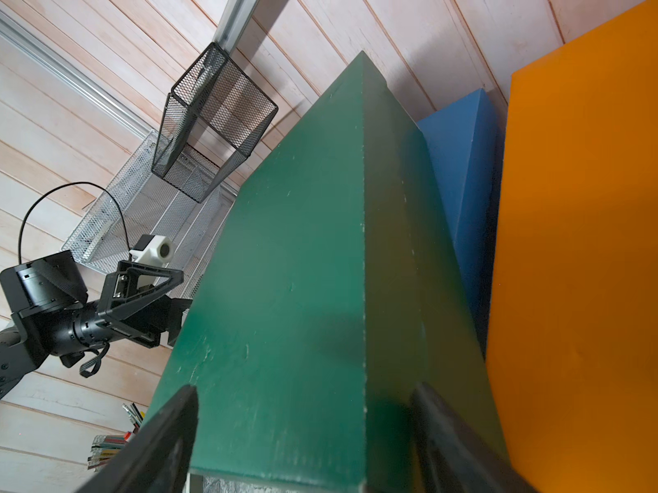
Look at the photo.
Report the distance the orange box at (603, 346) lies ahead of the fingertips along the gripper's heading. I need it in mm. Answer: 42
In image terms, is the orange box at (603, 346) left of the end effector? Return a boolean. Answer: false
